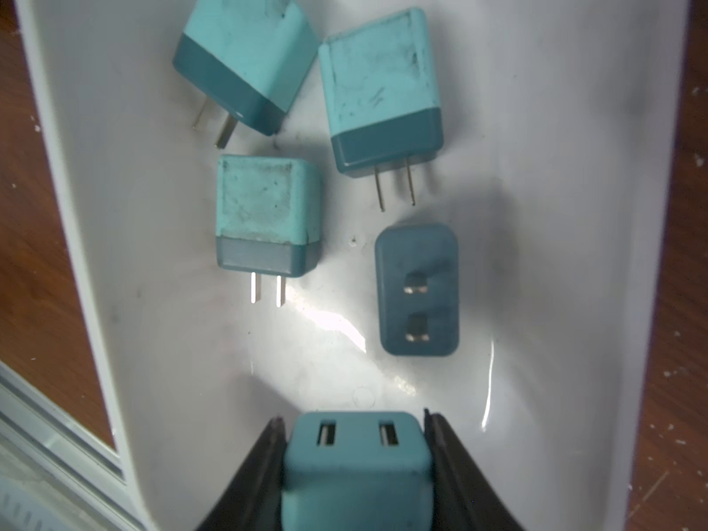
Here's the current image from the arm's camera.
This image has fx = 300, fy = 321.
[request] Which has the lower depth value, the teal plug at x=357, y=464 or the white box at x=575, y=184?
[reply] the teal plug
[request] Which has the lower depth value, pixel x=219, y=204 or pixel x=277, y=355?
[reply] pixel x=219, y=204
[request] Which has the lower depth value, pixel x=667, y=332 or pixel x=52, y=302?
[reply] pixel x=667, y=332
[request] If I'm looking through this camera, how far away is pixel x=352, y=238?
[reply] around 14 cm
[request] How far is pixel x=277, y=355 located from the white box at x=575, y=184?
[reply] around 16 cm
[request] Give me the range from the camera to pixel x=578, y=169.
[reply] around 13 cm
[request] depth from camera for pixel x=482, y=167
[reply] around 13 cm
